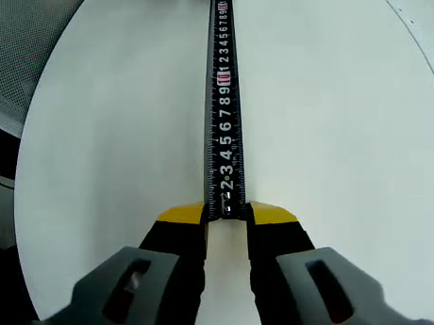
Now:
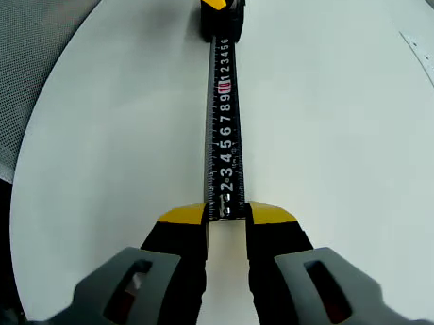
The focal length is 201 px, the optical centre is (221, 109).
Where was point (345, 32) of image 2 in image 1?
out of view
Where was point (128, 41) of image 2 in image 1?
[135, 5]
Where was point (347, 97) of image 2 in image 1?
[335, 47]
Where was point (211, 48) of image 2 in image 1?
[212, 4]
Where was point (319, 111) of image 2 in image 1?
[309, 56]
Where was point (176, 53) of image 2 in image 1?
[180, 11]
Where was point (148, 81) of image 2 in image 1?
[155, 33]
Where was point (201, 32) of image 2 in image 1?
out of view
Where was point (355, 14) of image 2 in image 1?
out of view
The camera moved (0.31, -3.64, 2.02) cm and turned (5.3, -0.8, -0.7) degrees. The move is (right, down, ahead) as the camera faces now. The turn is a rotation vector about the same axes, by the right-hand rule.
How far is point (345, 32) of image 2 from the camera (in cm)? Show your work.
In image 1: out of view, so can't triangulate
Depth by eye ≈ 22.2 cm
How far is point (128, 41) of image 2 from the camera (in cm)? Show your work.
In image 1: (135, 5)
Lens distortion: too large to triangulate
Depth by eye ≈ 21.9 cm
